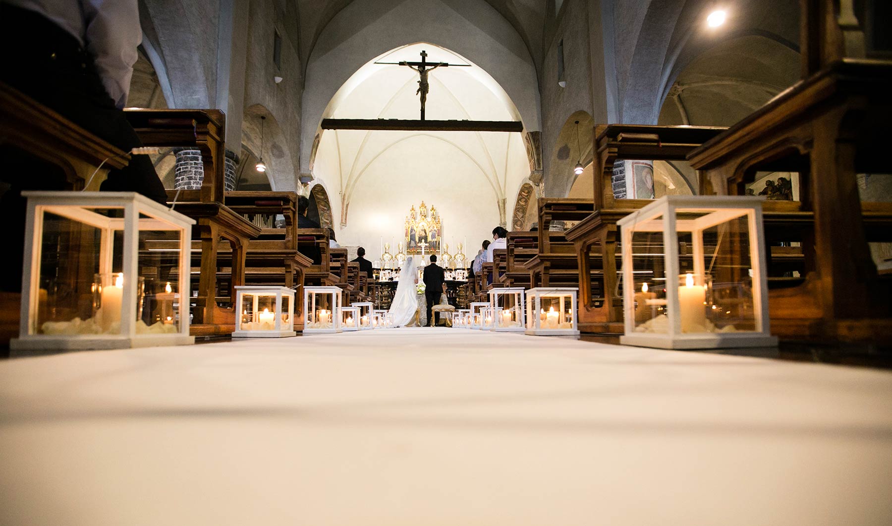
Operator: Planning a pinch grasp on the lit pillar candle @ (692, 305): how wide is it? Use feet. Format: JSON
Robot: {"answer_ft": 0.2}
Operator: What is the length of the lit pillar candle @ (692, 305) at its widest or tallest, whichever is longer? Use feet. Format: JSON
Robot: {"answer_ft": 0.4}
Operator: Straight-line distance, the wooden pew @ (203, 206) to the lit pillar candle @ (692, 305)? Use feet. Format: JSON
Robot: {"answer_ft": 5.5}
